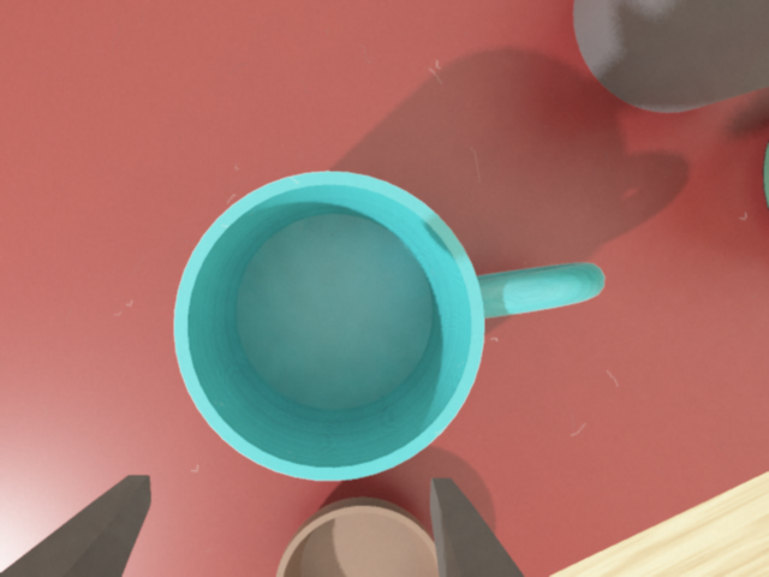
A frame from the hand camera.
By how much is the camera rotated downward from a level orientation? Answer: 87°
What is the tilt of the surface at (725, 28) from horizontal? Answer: 87°
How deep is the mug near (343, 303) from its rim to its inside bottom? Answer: 6cm
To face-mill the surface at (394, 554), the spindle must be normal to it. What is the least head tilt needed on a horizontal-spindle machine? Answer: 90°
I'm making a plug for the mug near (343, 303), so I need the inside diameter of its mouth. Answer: 7cm
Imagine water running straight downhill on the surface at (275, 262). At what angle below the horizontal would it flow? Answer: 0°
